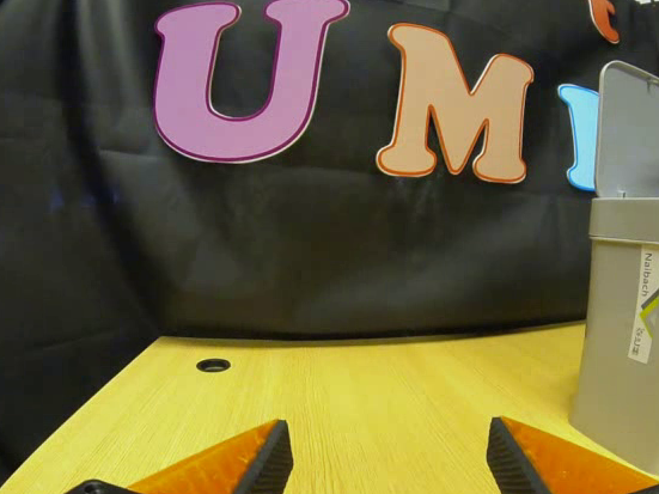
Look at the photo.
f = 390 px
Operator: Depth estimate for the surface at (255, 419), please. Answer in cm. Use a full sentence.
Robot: The estimated depth of the surface at (255, 419) from the camera is 38.3 cm.
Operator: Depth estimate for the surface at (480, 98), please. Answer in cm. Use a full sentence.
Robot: The estimated depth of the surface at (480, 98) from the camera is 60.5 cm.
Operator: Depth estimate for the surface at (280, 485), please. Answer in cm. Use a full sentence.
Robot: The estimated depth of the surface at (280, 485) from the camera is 11.9 cm.
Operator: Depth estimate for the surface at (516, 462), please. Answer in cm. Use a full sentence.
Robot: The estimated depth of the surface at (516, 462) from the camera is 9.6 cm.
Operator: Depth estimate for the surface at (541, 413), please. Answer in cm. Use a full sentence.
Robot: The estimated depth of the surface at (541, 413) from the camera is 35.1 cm.
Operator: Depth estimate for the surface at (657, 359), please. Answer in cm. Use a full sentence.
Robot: The estimated depth of the surface at (657, 359) from the camera is 20.9 cm.
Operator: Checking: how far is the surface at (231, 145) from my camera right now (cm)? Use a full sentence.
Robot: Along the camera's viewing axis, the surface at (231, 145) is 54.3 cm out.
